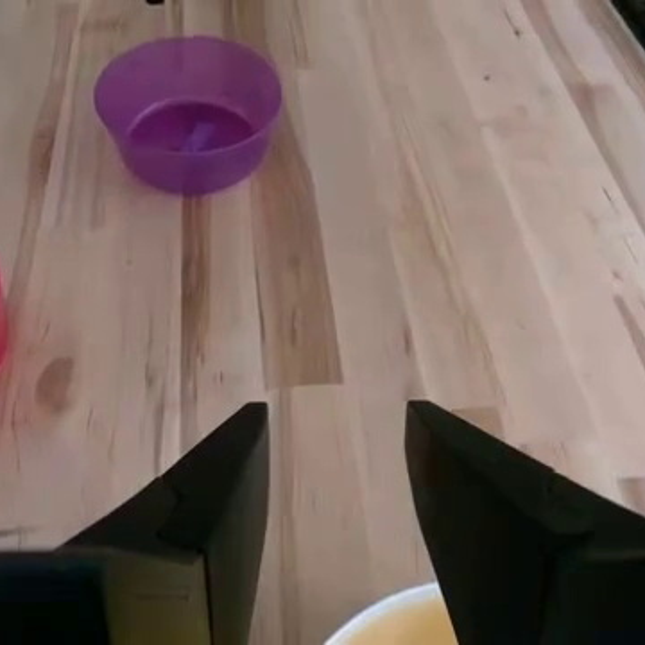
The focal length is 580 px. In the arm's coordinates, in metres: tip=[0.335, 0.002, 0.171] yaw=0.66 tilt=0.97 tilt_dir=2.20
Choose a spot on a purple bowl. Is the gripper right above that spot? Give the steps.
Purple bowl: at (190, 95)
Going straight down, the gripper lands at: (299, 603)
Offset right in the image ≈ -0.081 m
Offset up in the image ≈ 0.333 m
Image right, in the arm's axes = (cos(yaw), sin(yaw)) = (cos(0.66), sin(0.66)) = (0.790, 0.613)
Image up, in the arm's axes = (-sin(yaw), cos(yaw)) = (-0.613, 0.790)
Move = offset right × image right + offset up × image up = -0.081 × (0.790, 0.613) + 0.333 × (-0.613, 0.790) = (-0.268, 0.213) m
New position = tip + move = (0.335, 0.002) + (-0.268, 0.213) = (0.067, 0.215) m
Length of the move = √((-0.268)² + 0.213²) = 0.342 m
Lined up (within 0.02 m)? 0.342 ≥ 0.02, so no
